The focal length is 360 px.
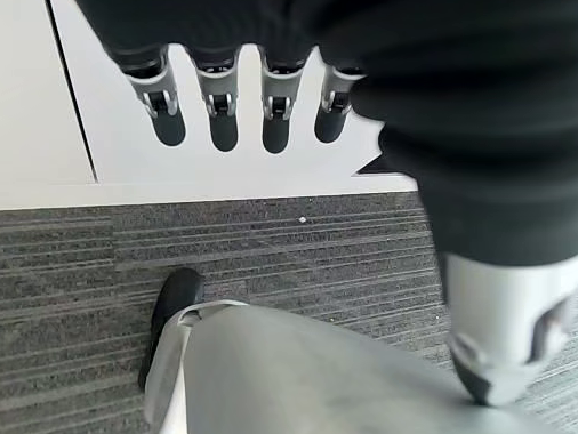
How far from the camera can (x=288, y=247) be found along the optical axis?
0.66 metres

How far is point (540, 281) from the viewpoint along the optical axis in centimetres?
6.2

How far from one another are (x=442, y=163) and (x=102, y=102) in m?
0.34

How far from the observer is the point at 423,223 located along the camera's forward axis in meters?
0.80

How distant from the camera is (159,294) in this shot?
554mm

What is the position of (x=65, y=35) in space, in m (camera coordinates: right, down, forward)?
(-0.157, -0.127, 0.246)

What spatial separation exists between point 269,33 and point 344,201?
0.67m

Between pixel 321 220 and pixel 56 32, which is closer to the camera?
pixel 56 32

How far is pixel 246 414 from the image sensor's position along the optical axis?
4.92 inches

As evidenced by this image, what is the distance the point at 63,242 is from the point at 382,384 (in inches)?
22.09

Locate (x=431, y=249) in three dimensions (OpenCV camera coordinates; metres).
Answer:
(0.309, 0.071, 0.789)

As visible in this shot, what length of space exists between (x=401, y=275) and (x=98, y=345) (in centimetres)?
56.3

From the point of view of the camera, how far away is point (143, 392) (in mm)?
508

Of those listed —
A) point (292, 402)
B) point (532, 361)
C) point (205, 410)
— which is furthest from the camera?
point (205, 410)

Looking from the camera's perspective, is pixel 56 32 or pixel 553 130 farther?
pixel 56 32

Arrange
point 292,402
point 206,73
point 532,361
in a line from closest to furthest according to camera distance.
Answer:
point 532,361, point 292,402, point 206,73

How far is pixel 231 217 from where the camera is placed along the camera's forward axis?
638mm

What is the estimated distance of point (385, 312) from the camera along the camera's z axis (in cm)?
69.9

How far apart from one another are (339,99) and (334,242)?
56.3cm

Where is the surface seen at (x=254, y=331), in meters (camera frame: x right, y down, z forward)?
(-0.014, 0.046, 0.140)

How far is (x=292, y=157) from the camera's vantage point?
518mm

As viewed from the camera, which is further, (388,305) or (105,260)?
(388,305)

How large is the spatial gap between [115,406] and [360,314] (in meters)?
0.43
